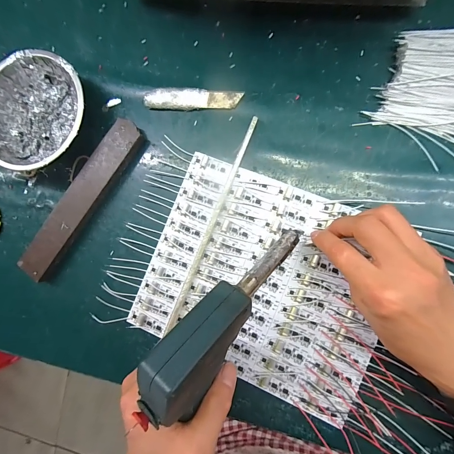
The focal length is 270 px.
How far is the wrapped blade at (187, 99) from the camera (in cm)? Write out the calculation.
Edges: (143, 99), (241, 99)
Physical span ≈ 10.5 cm
Span in pixels = 241 - 143 = 98 px
Distance from the camera = focal length * physical span / span in pixels = 270 * 10.5 / 98 = 28.9 cm
